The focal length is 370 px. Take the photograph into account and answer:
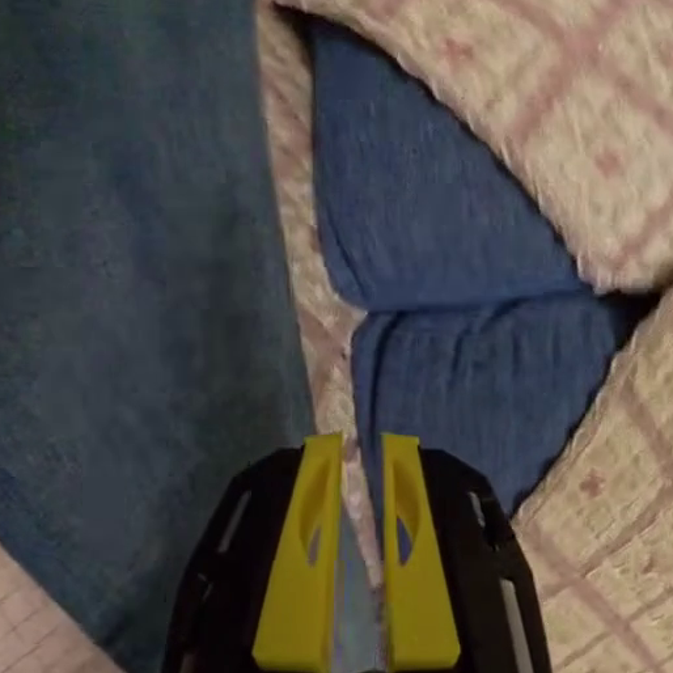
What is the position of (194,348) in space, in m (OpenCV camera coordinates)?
(-0.119, 0.006, 0.304)

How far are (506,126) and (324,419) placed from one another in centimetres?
41.7

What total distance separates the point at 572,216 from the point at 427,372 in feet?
0.89

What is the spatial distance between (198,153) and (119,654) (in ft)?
1.40

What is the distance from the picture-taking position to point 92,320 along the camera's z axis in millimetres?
238

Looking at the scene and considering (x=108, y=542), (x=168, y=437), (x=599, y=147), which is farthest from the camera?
(x=599, y=147)

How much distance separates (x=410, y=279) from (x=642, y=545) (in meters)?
0.51

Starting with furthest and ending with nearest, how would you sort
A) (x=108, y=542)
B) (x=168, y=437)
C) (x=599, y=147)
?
(x=599, y=147), (x=168, y=437), (x=108, y=542)

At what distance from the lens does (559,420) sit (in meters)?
0.40

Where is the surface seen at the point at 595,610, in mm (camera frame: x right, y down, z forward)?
(409, 402, 370)

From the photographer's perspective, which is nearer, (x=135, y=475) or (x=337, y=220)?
(x=135, y=475)

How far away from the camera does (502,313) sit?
0.47 meters

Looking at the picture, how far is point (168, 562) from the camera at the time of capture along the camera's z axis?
0.795 feet

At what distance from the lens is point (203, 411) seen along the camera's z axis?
11.88 inches

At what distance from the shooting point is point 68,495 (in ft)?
0.65

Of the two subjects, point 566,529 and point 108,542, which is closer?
point 108,542

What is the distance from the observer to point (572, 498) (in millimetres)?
380

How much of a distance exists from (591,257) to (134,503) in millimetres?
550

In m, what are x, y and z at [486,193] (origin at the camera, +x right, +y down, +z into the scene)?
(0.166, -0.174, 0.403)

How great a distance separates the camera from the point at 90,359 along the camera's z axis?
233mm

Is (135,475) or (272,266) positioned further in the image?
(272,266)

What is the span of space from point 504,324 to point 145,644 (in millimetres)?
532

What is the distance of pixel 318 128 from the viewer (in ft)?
1.48
